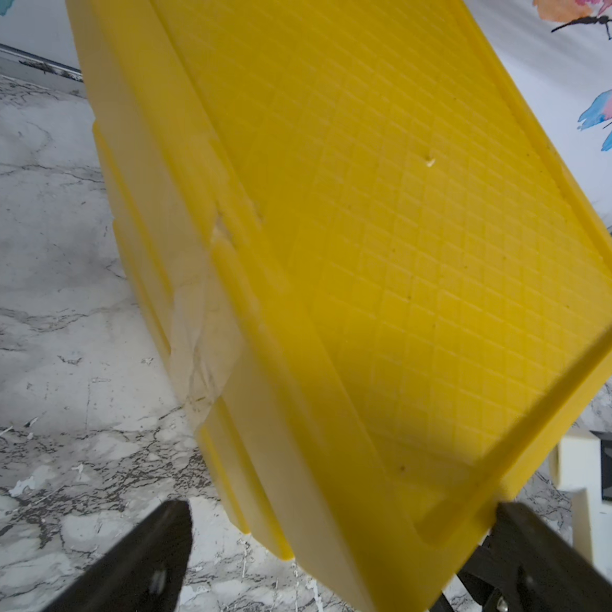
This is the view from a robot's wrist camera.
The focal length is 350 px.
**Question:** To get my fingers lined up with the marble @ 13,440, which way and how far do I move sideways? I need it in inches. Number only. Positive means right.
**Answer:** -8.2

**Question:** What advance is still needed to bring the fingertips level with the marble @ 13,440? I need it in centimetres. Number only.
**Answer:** 10.5

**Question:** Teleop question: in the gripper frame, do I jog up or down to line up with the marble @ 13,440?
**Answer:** down

